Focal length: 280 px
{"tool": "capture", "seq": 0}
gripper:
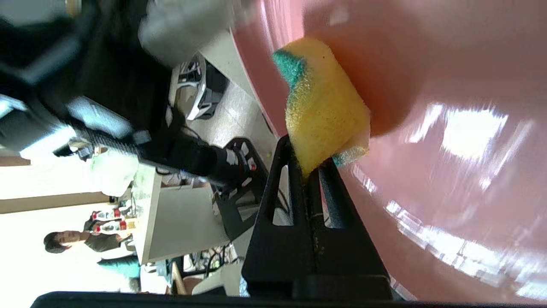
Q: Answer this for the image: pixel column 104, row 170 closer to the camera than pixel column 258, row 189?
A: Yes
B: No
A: B
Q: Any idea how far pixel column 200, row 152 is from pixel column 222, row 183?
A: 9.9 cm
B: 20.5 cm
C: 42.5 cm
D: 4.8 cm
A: A
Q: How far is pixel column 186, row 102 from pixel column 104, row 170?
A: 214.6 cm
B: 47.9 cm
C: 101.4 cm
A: C
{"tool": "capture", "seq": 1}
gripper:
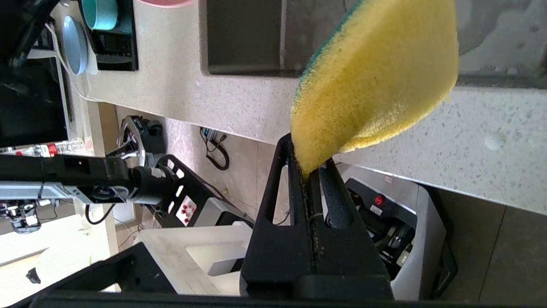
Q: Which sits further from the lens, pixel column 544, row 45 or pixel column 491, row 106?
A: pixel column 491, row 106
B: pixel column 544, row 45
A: B
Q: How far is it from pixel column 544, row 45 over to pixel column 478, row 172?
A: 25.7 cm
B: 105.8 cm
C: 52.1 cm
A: A
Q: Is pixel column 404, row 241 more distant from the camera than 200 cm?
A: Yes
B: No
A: B
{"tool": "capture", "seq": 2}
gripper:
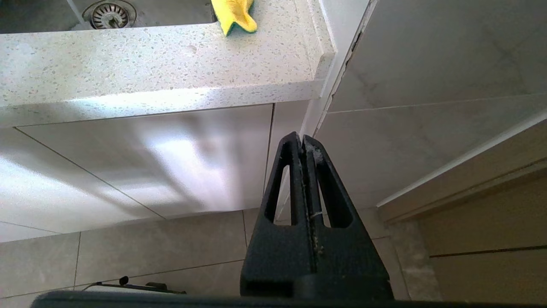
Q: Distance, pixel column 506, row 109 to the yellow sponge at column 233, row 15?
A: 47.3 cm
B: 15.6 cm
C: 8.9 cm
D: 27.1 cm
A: A
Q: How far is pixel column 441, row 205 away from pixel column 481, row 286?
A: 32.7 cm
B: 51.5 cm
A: A
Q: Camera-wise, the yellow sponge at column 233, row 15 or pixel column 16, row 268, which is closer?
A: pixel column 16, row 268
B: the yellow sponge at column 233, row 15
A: B
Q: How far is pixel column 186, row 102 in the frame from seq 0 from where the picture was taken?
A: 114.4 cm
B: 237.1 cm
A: B
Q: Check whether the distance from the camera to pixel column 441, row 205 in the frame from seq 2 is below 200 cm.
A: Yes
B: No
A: A
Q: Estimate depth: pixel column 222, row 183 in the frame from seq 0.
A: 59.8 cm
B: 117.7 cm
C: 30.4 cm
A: A
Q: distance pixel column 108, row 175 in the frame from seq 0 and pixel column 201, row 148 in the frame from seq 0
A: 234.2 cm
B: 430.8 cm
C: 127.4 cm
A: C
